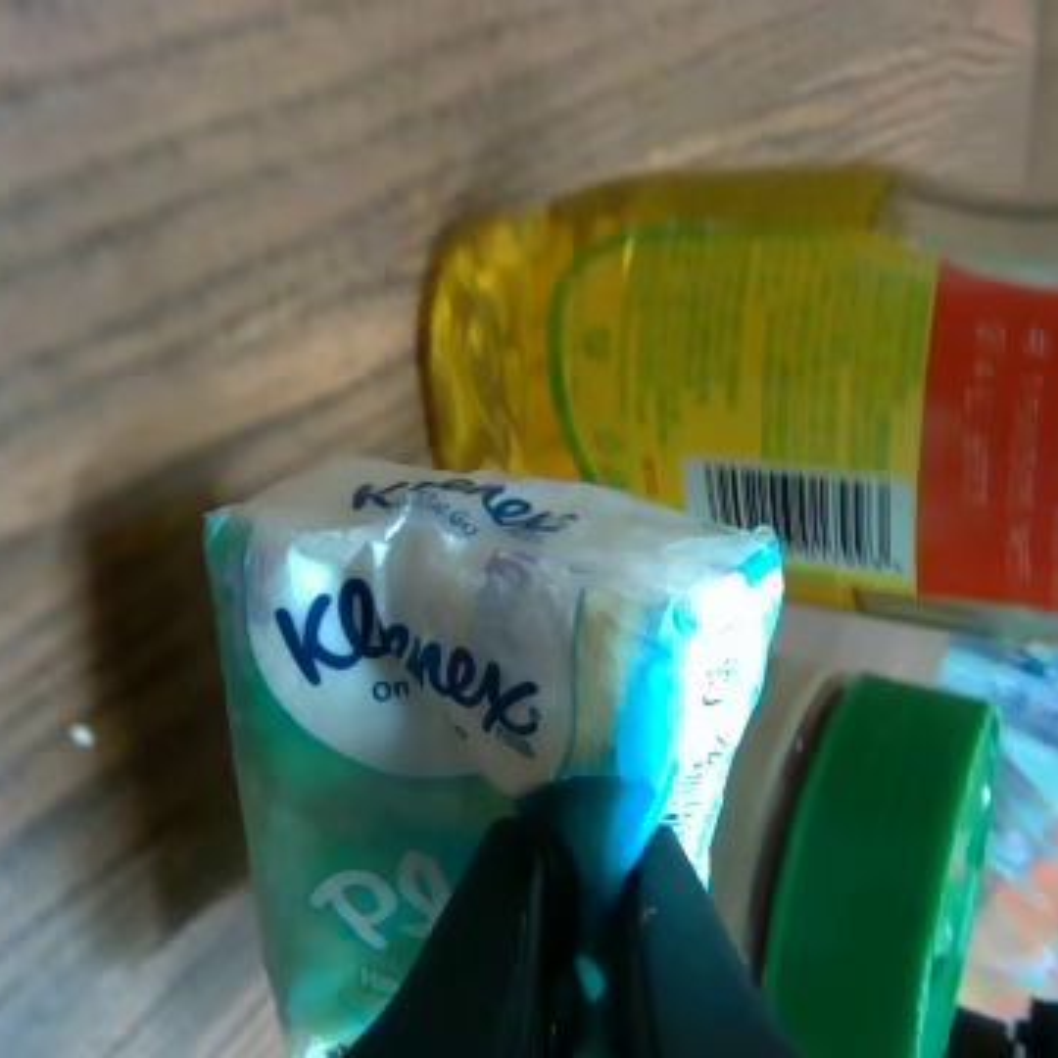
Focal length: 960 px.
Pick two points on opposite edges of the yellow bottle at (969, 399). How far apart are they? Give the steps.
True size ≈ 5.6 cm
Endpoints: (969, 195), (969, 627)
Size in pixels = 627 − 195 = 432 px
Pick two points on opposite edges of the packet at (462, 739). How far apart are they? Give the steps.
True size ≈ 5.2 cm
Endpoints: (239, 770), (752, 701)
Size in pixels = √((752 − 239)² + (770 − 701)²) = 518 px
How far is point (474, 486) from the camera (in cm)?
9.8
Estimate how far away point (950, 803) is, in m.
0.133
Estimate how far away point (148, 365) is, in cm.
10.9
